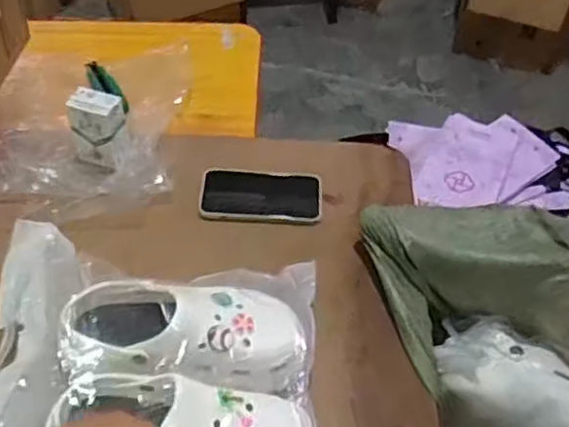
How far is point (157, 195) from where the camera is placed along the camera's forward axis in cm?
81.7

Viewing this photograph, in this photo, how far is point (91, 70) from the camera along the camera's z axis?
0.986 metres

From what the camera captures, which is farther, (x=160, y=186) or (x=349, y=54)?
(x=349, y=54)

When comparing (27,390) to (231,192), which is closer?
(27,390)

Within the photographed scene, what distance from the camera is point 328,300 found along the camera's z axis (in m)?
0.785

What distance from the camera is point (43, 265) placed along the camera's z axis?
693mm

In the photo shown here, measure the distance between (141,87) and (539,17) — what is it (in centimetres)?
117.1

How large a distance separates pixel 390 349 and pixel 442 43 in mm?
1344

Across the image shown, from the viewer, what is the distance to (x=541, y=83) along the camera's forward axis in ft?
5.606

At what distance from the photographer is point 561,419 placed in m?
0.672

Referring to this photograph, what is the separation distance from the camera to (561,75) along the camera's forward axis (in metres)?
1.673

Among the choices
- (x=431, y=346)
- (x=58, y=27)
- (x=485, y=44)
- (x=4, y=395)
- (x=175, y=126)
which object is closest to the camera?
(x=4, y=395)

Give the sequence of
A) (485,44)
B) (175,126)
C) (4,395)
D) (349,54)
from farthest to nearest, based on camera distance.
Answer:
(349,54)
(485,44)
(175,126)
(4,395)

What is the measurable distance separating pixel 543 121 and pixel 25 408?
59.55 inches

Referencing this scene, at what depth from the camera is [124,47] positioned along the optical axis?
102.8 centimetres

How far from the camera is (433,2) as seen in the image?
197.2cm

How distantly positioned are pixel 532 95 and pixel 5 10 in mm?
1372

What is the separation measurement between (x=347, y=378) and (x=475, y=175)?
40.2 cm

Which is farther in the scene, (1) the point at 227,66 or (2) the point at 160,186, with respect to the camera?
(1) the point at 227,66

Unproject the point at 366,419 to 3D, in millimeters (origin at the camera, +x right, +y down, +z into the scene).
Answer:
(85, 216, 690)

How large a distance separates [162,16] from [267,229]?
3.801 ft

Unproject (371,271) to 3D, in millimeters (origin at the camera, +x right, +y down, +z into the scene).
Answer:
(103, 69, 779)

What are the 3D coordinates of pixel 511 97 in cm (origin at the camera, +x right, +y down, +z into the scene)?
(60.7, -31.1, 176.0)
